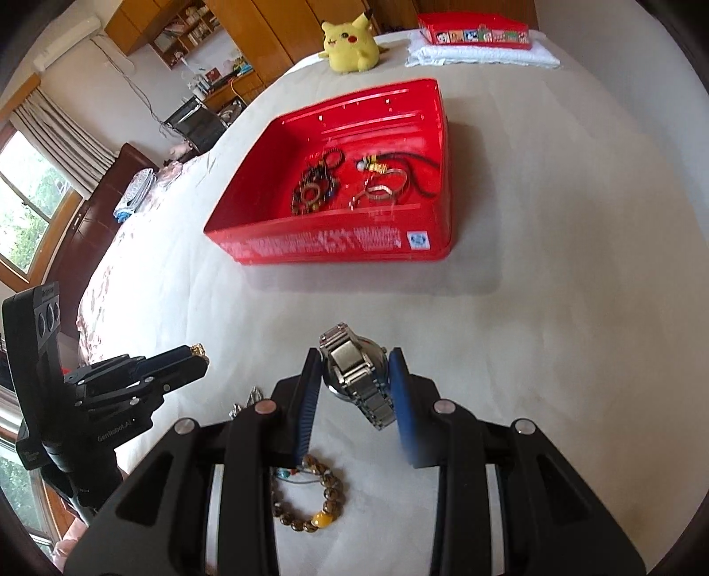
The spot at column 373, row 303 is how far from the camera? 224 mm
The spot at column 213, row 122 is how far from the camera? 1771 mm
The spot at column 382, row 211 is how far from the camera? 177 mm
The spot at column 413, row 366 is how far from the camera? 190 mm
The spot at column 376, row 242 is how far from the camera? 212 mm
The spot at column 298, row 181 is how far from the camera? 337 mm
